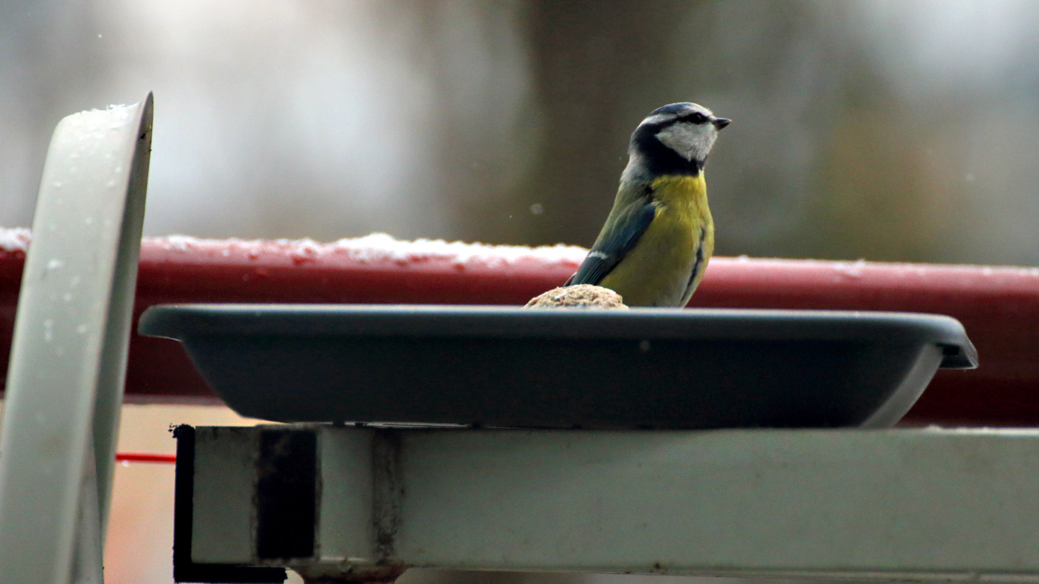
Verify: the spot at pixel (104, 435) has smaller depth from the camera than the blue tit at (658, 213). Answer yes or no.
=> yes
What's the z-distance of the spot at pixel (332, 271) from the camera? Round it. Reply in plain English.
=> The camera sees the spot at pixel (332, 271) at a depth of 28 cm.
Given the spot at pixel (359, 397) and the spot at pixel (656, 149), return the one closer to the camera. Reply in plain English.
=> Between the spot at pixel (656, 149) and the spot at pixel (359, 397), the nearer to the camera turns out to be the spot at pixel (359, 397).
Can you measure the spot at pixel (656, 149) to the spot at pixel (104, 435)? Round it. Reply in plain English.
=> In the real scene, the spot at pixel (656, 149) and the spot at pixel (104, 435) are separated by 24 cm, point to point.
